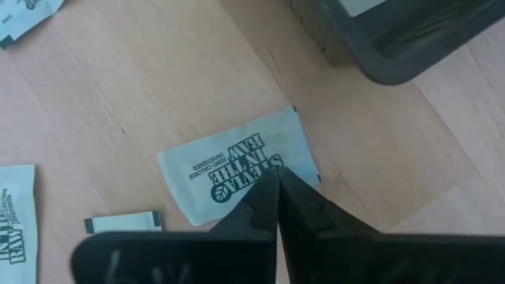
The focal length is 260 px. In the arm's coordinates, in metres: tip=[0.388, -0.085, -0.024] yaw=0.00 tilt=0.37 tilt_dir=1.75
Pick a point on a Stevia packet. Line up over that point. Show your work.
Stevia packet: pixel (236, 161)
Going straight down, the gripper lands at: (276, 185)
Error right in the image ≈ -0.017 m
Error up in the image ≈ 0.011 m
Image right, in the arm's axes = (cos(yaw), sin(yaw)) = (cos(0.00), sin(0.00)) = (1.000, 0.000)
Image up, in the arm's axes = (-sin(yaw), cos(yaw)) = (0.000, 1.000)
Move = error right · image right + error up · image up = -0.017 · (1.000, 0.000) + 0.011 · (0.000, 1.000) = (-0.017, 0.011) m
Target = tip + move = (0.388, -0.085) + (-0.017, 0.011) = (0.371, -0.074) m
Length of the move = √((-0.017)² + 0.011²) = 0.02025 m
Lined up already (within 0.02 m)? 0.02025 ≥ 0.02, so no
